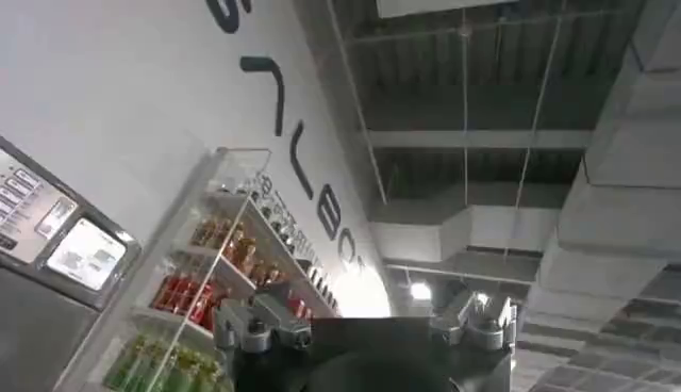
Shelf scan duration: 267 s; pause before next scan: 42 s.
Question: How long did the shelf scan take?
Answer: 267 seconds

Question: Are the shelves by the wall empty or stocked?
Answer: The shelves are stocked with rows of bottles.

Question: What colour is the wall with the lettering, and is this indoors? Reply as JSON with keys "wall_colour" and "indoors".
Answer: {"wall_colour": "white", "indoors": true}

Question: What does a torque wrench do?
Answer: It tightens a bolt or nut to a set amount of torque.

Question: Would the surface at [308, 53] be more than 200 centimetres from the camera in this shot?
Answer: Yep.

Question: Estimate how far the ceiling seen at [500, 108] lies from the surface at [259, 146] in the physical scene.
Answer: 270 centimetres.

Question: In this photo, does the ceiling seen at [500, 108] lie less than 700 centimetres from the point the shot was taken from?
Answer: Yep.

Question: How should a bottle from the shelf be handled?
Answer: Grip it gently and keep it upright.

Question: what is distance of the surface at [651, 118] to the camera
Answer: 259 centimetres.

